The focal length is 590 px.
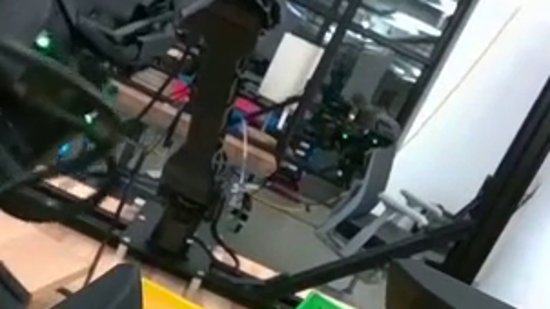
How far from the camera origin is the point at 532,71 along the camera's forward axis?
3765 millimetres

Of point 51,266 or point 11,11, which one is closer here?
point 11,11

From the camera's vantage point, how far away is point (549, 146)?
777mm

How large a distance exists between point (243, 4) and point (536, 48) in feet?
11.88

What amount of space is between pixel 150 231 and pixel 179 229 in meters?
0.05

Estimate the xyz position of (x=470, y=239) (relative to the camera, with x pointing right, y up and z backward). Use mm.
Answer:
(253, -112, -801)

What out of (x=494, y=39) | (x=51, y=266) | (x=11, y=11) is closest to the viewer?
(x=11, y=11)

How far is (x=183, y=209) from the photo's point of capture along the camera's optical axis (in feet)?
2.56

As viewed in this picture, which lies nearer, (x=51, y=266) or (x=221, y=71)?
(x=51, y=266)

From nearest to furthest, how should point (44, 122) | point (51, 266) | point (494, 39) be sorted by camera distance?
point (44, 122) → point (51, 266) → point (494, 39)

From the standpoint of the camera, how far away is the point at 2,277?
31.2 cm

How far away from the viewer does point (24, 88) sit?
0.28 meters

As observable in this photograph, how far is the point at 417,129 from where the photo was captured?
3922mm

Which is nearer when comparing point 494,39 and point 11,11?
point 11,11

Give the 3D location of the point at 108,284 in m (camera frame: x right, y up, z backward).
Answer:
(-0.027, -0.021, -0.090)

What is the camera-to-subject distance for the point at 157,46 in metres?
0.35

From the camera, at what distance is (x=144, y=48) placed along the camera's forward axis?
0.34m

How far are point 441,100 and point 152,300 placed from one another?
357.8cm

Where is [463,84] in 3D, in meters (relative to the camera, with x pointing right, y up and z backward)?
(1.166, 0.434, -3.884)

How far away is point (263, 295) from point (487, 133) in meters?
3.26

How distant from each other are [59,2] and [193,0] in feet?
0.49

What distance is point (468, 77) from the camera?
3.89 m
